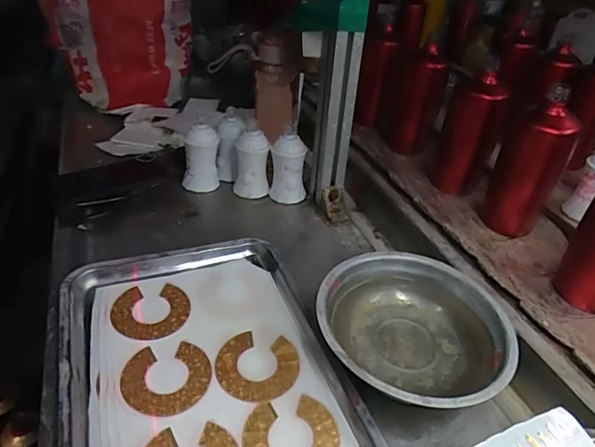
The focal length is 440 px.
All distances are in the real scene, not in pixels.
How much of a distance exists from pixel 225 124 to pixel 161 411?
0.463 metres

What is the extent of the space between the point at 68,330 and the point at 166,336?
0.317 ft

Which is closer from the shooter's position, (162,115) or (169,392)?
(169,392)

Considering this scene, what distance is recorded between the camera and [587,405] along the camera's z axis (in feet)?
1.365

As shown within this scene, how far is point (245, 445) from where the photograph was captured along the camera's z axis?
0.389 m

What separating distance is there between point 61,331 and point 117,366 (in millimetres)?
70

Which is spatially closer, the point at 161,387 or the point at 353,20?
the point at 161,387

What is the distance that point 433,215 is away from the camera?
65.8 centimetres

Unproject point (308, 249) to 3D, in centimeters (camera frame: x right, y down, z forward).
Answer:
(1.5, 3.7, 63.8)

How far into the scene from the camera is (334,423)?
0.408 metres

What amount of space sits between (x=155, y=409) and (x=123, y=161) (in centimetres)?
49.1

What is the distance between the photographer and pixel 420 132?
825 millimetres

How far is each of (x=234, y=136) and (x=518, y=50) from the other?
0.651m

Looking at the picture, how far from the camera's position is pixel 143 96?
102.8 centimetres

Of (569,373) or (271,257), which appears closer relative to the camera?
(569,373)

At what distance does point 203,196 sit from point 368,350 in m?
0.384

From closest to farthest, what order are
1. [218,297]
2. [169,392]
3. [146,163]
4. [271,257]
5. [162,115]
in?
[169,392]
[218,297]
[271,257]
[146,163]
[162,115]

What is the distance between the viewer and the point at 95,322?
483 mm

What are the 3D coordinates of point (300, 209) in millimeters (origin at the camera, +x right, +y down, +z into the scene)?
(4, -22, 709)

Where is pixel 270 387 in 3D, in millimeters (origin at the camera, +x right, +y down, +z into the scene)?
(-27, 160, 434)

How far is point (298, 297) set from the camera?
0.561m

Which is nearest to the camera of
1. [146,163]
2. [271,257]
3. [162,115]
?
[271,257]

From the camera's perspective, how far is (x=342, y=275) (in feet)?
1.698
